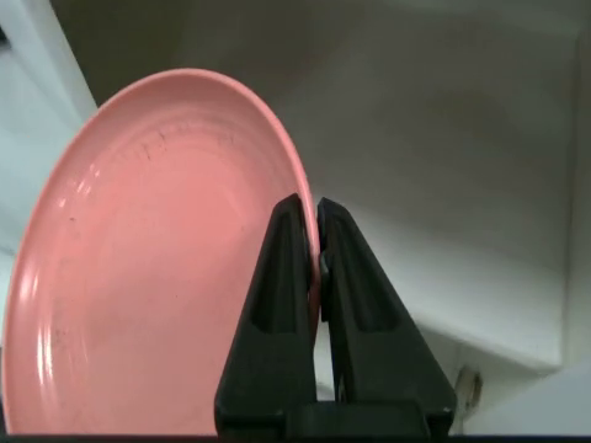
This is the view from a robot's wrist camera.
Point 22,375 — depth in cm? Around 16.7 centimetres
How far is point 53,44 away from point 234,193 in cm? Around 18.1 centimetres
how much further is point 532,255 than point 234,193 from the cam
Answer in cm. Around 18.2 centimetres
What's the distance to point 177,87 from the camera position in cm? Around 15.3 centimetres
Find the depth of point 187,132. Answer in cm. Around 15.8 centimetres
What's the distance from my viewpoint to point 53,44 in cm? Around 23.4 centimetres
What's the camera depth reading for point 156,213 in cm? Around 16.4 centimetres
